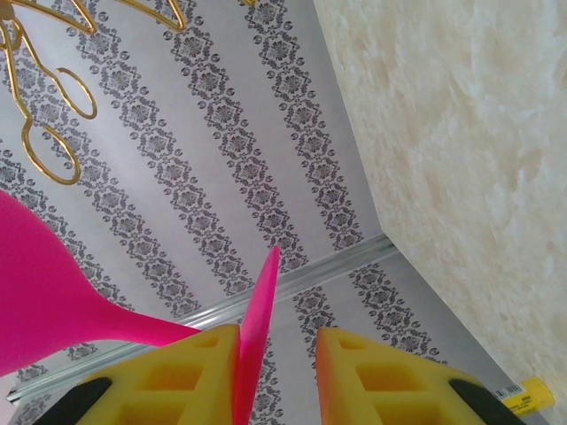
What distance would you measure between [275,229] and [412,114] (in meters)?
0.429

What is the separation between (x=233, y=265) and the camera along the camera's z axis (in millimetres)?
771

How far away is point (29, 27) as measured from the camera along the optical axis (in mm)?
531

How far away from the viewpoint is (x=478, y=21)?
0.720 feet

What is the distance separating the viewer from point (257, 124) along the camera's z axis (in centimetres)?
64.4

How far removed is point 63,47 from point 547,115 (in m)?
0.644

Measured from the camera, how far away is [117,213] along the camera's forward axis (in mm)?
684

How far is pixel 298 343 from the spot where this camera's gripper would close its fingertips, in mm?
610

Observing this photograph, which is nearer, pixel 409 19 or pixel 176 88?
pixel 409 19

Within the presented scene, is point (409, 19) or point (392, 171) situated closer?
point (409, 19)

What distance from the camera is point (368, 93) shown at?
472 millimetres

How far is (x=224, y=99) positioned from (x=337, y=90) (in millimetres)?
206

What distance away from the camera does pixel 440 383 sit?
2.42 inches

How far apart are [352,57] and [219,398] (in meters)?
0.493

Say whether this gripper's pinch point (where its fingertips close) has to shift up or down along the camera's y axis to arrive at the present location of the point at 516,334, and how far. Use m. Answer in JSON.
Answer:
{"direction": "down", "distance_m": 0.085}

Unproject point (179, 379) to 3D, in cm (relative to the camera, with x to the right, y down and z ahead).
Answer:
(-2.0, 3.4, 7.2)

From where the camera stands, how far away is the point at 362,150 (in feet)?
2.031

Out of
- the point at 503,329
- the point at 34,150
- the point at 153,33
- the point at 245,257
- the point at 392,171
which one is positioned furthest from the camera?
the point at 245,257

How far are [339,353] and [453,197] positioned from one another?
33.2 cm

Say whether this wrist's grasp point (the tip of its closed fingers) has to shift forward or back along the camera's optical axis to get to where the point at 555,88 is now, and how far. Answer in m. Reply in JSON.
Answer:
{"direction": "forward", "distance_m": 0.093}

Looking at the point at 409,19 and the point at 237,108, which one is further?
the point at 237,108

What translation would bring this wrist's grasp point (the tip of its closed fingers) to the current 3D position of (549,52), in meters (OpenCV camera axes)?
(0.142, -0.120, 0.087)

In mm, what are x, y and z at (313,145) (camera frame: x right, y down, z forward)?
(69, -135, 675)

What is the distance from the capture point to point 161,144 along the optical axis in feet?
2.092

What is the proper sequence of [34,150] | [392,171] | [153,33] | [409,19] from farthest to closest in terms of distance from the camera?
[34,150] > [153,33] > [392,171] > [409,19]

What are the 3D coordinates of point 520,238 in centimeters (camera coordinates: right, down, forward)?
(19.2, 1.8, 27.3)

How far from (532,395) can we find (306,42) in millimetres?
570
